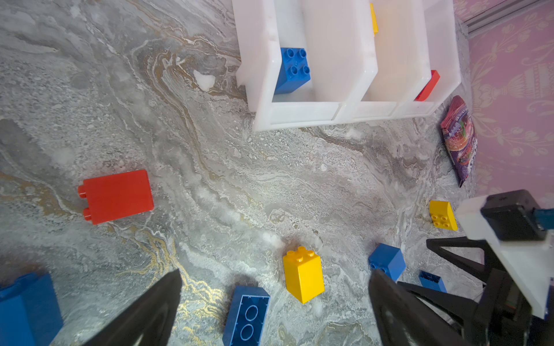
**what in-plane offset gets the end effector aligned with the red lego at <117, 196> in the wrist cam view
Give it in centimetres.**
left by 11.9, up by 0.4

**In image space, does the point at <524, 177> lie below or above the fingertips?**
above

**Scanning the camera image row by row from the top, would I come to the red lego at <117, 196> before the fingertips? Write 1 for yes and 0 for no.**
1

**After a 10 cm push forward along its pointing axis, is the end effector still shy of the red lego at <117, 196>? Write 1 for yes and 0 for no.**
0

